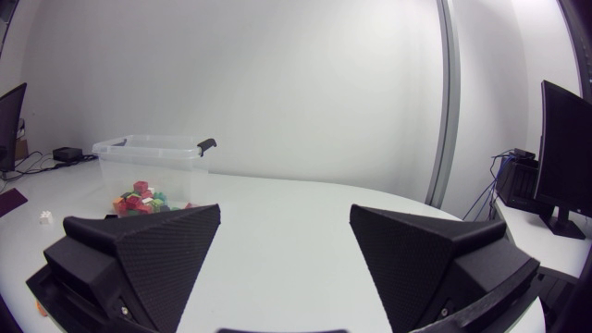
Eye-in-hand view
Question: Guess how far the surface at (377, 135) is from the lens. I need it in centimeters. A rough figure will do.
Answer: 79 cm

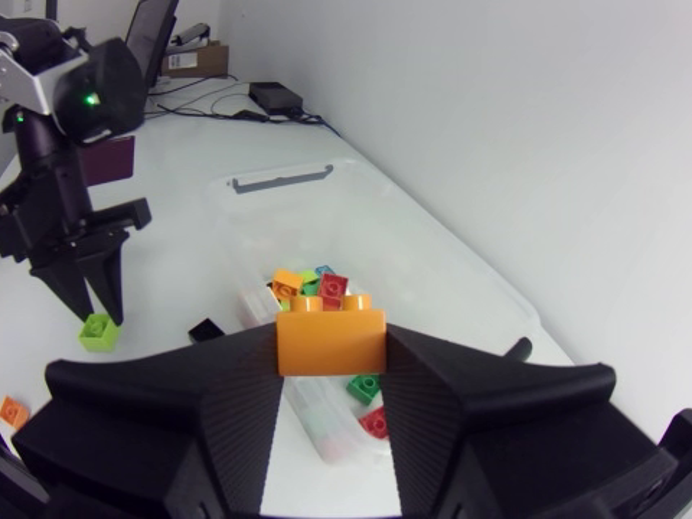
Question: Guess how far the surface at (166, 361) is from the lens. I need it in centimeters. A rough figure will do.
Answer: 6 cm

